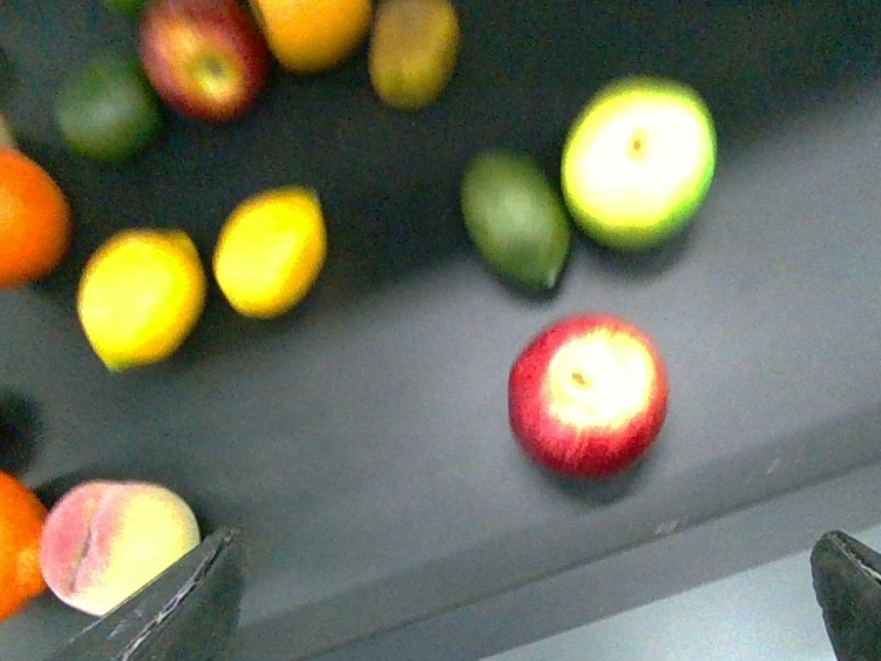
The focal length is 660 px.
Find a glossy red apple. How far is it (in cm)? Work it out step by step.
Pixel: (588, 394)
Opposite edges: (588, 316), (588, 477)
Apparent size = 477 - 316 = 161 px
Real size ≈ 8.1 cm
Distance from the camera = focal length · real size / apparent size = 660 · 8.1 / 161 = 33.2 cm
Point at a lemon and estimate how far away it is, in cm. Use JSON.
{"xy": [269, 251], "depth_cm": 39.4}
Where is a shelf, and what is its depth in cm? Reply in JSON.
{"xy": [354, 434], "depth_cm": 39.3}
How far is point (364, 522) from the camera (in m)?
0.375
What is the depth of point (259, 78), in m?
0.442
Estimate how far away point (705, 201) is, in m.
0.374
